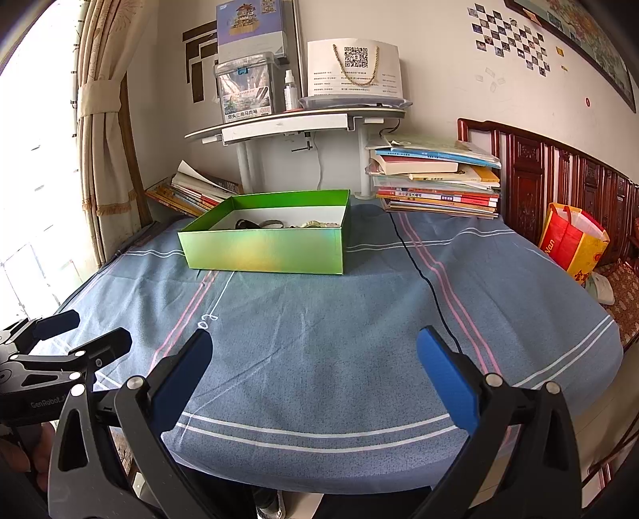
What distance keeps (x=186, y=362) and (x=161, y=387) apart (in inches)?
0.72

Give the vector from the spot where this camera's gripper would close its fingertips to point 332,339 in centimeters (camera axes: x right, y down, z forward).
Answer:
(1.7, 4.9, 12.1)

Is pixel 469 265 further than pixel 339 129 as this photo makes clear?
No

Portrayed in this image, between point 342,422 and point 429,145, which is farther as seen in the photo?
point 429,145

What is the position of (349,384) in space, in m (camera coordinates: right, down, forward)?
(0.030, 0.113, 0.201)

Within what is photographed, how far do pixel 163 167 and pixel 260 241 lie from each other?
61.8 cm

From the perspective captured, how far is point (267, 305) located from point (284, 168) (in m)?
0.537

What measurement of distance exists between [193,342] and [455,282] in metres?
0.328

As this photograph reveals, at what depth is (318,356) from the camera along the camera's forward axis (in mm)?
233

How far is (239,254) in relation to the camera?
36.6 centimetres

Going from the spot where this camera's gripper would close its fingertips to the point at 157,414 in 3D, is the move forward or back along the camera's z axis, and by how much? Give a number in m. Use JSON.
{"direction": "back", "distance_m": 0.076}

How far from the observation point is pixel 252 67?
1.452ft

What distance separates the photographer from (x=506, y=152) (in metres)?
0.601

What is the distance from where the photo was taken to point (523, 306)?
23.9 centimetres

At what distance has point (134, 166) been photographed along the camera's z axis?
52.4 cm

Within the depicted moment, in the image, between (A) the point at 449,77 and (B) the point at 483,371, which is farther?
(A) the point at 449,77

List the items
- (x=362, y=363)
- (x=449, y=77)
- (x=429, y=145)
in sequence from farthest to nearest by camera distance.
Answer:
(x=449, y=77) → (x=429, y=145) → (x=362, y=363)

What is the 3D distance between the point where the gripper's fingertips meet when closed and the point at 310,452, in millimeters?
112

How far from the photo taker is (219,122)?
2.136 feet

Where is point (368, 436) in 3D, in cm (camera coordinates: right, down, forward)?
(4.1, 13.9, 15.3)

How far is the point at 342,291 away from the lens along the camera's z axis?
32.1 centimetres

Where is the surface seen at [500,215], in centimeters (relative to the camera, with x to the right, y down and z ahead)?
(48.2, -11.4, 50.3)

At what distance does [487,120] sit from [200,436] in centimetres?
100.4

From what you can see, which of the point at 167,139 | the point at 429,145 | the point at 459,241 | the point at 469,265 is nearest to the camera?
the point at 469,265

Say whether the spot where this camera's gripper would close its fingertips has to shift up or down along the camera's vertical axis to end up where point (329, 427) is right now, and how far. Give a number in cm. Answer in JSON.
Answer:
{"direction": "down", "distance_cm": 9.9}

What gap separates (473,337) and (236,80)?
685 millimetres

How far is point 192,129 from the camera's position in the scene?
65.5cm
